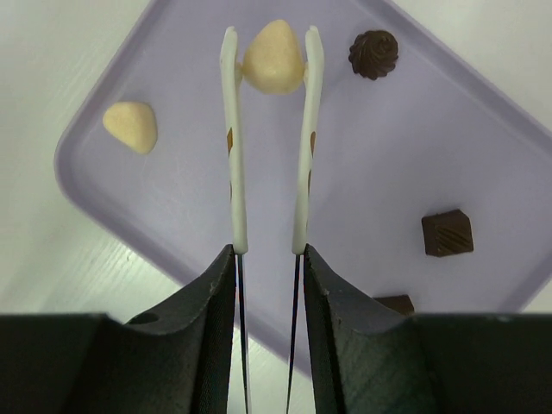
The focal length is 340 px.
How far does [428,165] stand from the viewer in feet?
0.724

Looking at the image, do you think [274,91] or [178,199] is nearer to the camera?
[274,91]

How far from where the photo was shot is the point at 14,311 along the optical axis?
24.5cm

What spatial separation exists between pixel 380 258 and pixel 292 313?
2.82 inches

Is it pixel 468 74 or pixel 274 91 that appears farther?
pixel 468 74

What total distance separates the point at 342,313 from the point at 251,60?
11.8 cm

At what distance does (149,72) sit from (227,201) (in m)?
0.098

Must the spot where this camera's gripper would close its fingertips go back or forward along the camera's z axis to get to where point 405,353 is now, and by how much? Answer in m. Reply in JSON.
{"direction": "back", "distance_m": 0.108}

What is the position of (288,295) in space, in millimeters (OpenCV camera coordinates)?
(10, 61, 234)

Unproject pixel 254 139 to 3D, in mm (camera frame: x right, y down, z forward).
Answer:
(-13, -45, 222)

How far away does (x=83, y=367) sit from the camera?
3.4 cm

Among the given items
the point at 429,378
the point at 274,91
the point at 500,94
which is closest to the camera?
the point at 429,378

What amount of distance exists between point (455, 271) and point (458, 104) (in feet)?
0.362

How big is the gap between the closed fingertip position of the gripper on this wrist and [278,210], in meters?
0.081

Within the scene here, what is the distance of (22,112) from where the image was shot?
0.226 m

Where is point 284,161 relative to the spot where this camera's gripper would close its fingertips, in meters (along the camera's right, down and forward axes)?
(0.008, -0.051, 0.075)

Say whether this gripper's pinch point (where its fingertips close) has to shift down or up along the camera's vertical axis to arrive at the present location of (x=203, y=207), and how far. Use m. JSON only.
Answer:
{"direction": "up", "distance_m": 0.021}

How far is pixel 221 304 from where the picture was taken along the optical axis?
0.097m

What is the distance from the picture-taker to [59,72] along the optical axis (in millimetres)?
222

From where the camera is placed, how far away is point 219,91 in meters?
0.219

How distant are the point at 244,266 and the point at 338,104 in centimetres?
12.4

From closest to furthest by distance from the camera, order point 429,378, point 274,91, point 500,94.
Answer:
1. point 429,378
2. point 274,91
3. point 500,94

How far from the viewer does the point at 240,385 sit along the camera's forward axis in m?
0.246

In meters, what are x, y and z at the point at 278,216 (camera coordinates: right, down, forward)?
(0.002, 0.005, 0.228)

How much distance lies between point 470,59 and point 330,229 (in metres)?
0.141

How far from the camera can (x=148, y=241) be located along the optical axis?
0.232 m
